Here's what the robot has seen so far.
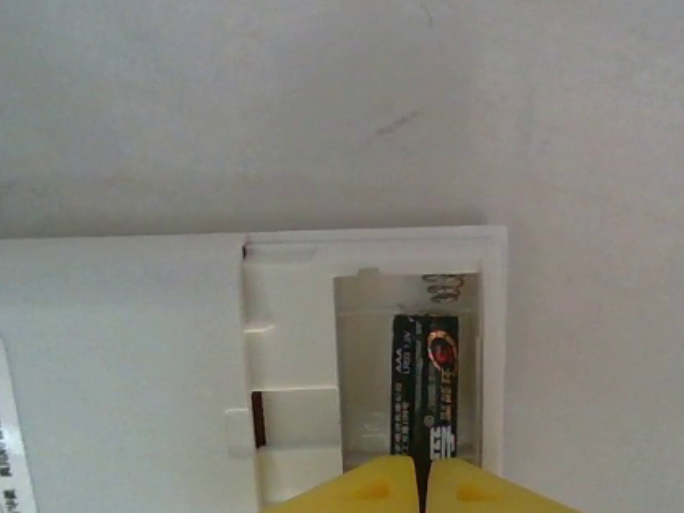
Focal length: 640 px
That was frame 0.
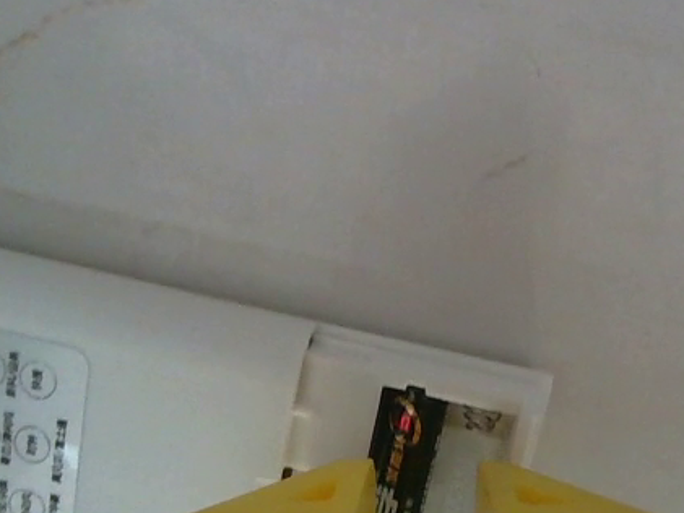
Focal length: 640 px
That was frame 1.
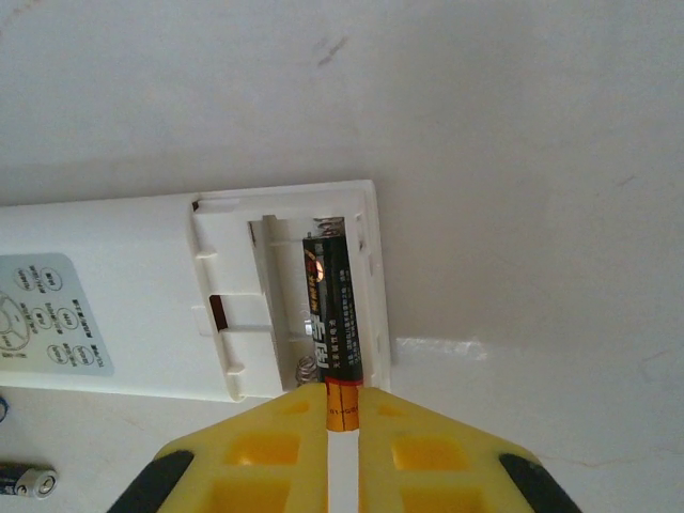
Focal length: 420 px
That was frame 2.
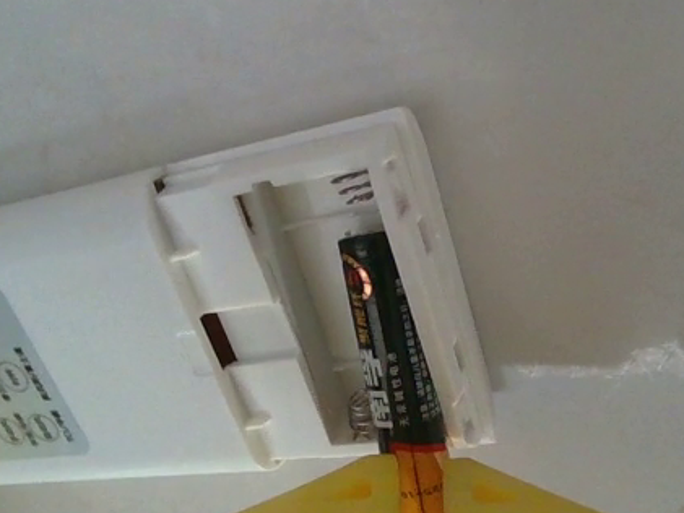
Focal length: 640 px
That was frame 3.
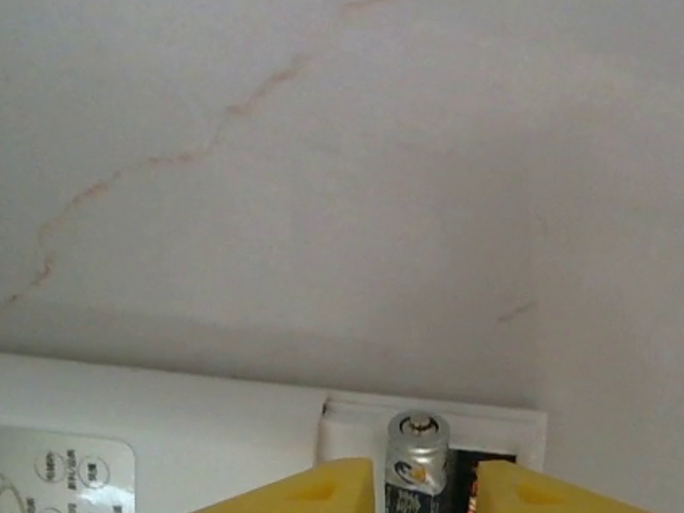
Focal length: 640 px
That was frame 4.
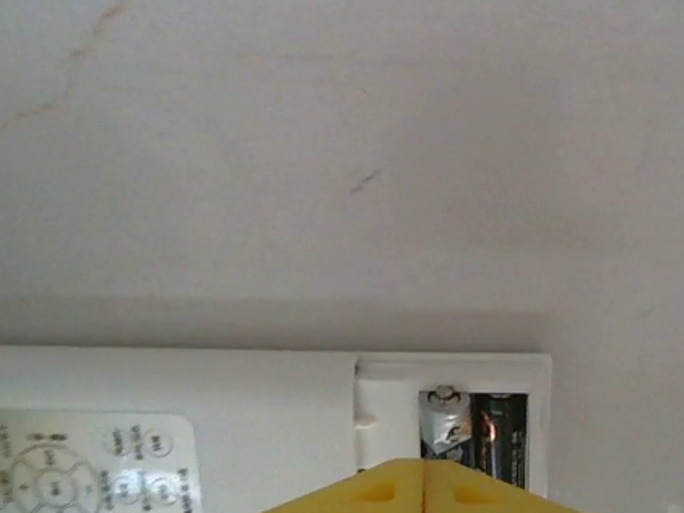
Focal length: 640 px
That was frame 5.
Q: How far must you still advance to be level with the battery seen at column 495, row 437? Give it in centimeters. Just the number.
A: 2.7
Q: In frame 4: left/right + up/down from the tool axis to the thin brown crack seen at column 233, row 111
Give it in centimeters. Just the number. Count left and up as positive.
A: (+3.6, +4.4)
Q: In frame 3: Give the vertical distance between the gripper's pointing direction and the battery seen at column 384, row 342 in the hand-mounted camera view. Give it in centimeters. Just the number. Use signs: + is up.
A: +2.2
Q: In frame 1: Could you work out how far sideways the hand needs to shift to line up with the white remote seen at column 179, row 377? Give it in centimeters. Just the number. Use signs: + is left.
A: +3.8
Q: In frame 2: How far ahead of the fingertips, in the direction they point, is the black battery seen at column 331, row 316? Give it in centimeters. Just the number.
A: 0.5
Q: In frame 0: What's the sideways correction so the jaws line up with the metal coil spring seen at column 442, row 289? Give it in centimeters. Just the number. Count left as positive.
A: -0.2
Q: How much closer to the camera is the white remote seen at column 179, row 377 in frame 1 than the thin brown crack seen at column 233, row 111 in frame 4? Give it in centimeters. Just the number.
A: 2.1
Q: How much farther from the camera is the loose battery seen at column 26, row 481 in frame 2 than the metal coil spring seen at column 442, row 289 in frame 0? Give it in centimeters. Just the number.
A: 6.1
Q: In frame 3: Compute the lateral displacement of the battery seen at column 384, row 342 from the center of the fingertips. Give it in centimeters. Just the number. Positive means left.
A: +0.6
